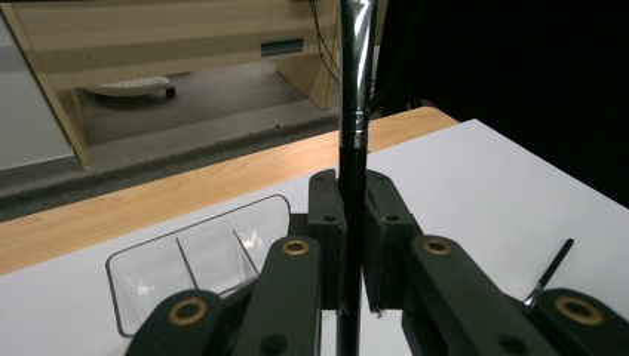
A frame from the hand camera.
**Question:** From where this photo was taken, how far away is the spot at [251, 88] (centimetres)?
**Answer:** 190.7 centimetres

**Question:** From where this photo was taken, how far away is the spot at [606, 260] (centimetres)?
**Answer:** 37.0 centimetres

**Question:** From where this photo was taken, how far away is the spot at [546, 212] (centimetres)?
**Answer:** 42.2 centimetres

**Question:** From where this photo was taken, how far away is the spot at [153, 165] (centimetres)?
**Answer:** 133.4 centimetres

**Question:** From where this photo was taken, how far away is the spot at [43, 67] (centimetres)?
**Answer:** 104.5 centimetres

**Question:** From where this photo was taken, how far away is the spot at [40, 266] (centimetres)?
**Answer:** 30.1 centimetres

